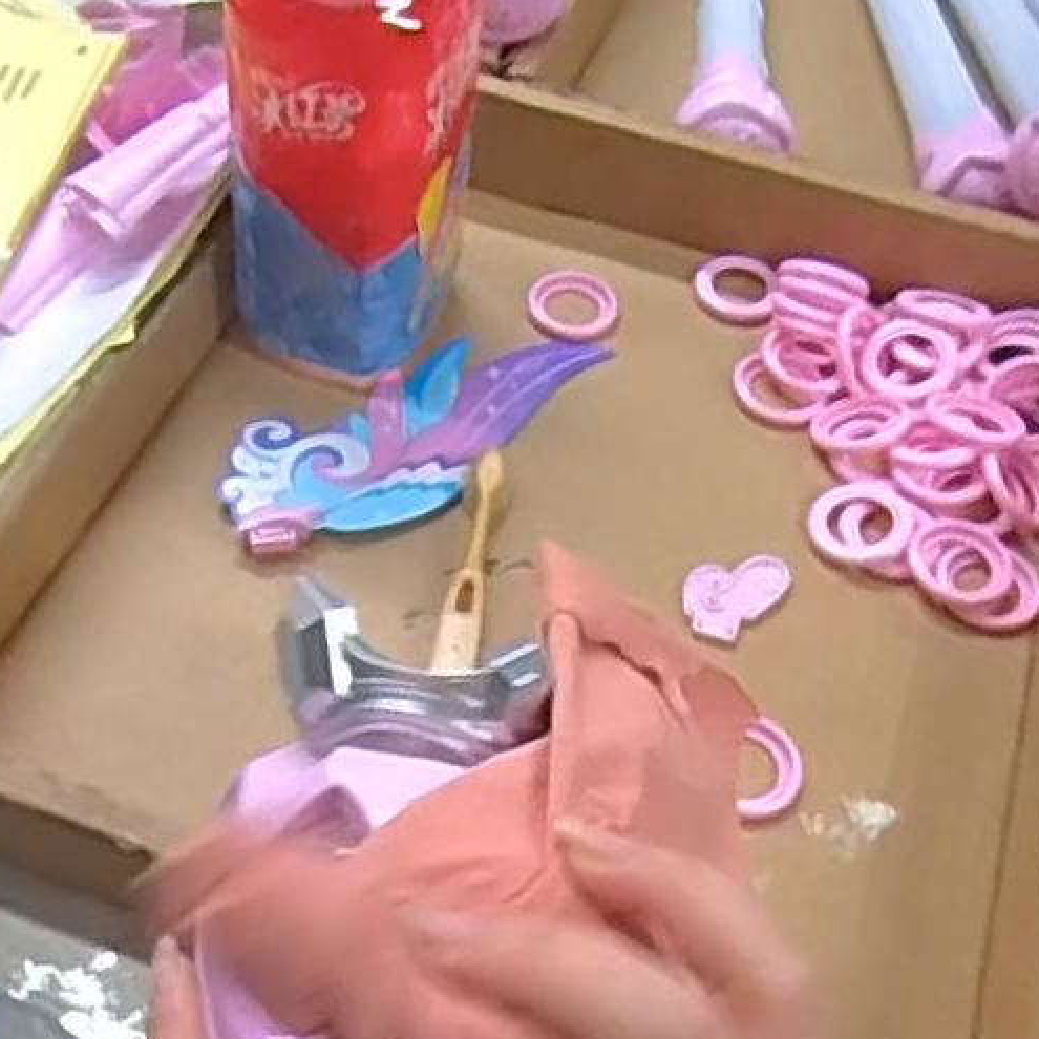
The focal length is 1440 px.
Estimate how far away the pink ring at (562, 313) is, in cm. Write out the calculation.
Edge pixels: (525, 305), (620, 305)
Physical span ≈ 4.0 cm
Span in the image = 620 - 525 = 95 px
Distance from the camera = focal length · physical span / span in the image = 1440 · 4.0 / 95 = 60.6 cm
